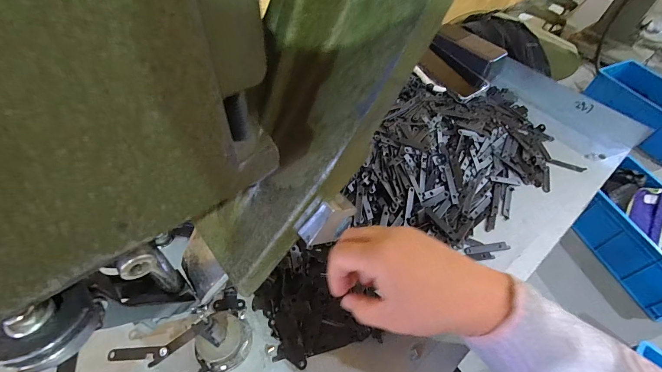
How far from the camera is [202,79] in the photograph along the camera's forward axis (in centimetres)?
6.9

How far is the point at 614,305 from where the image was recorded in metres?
1.159

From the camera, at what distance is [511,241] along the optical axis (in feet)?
1.211

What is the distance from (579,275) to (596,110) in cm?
100.4

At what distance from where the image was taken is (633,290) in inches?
45.88

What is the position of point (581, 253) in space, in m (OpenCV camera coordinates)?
(0.995, 0.268, 1.273)

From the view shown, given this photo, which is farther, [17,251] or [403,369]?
[403,369]

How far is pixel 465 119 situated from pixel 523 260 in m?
0.216

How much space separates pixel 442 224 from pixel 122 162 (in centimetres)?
34.8

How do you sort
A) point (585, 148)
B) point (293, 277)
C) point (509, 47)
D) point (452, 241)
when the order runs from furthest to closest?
point (509, 47) → point (585, 148) → point (452, 241) → point (293, 277)

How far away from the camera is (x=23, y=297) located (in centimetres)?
7.4

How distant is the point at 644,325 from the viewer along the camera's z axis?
111.9cm

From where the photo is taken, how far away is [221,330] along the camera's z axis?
278 mm

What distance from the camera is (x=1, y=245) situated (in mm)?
63

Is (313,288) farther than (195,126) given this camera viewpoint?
Yes

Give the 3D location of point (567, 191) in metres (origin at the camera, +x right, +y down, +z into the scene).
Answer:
(0.313, 0.008, 0.424)

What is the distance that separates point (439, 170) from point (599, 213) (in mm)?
1233

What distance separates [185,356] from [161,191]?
0.841ft

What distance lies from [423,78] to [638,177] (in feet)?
4.039

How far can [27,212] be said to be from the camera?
63mm

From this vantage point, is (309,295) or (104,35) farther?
(309,295)

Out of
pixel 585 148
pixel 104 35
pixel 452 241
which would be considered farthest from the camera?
pixel 585 148

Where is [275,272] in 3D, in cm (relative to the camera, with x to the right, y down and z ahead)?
(-5.4, 8.5, 31.3)
